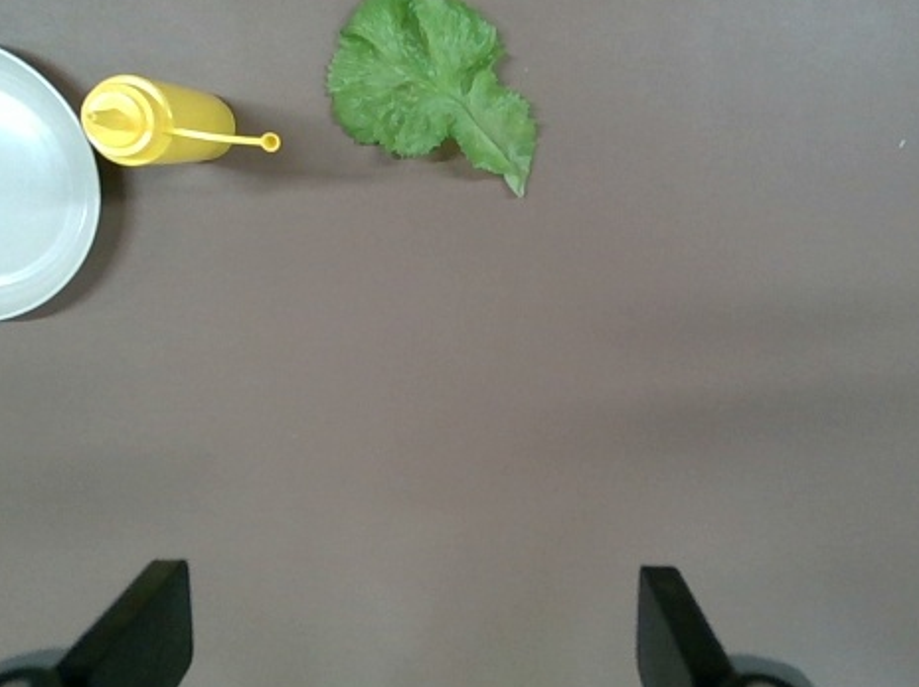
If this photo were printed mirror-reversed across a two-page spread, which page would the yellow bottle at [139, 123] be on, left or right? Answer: Right
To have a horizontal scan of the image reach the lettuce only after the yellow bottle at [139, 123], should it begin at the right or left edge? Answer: Left
